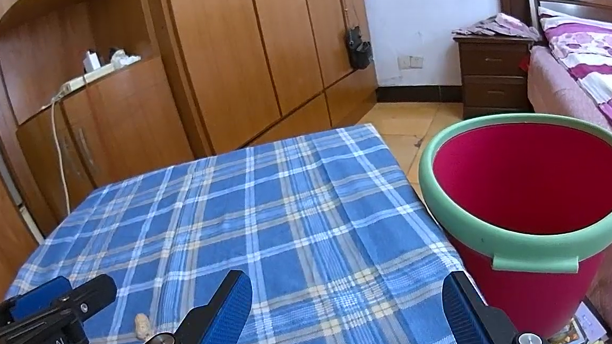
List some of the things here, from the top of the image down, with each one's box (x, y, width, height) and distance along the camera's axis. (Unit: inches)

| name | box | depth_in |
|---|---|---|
| black bag | [345, 26, 28, 44] | 71.6 |
| brown wooden nightstand | [454, 36, 79, 82] | 65.9 |

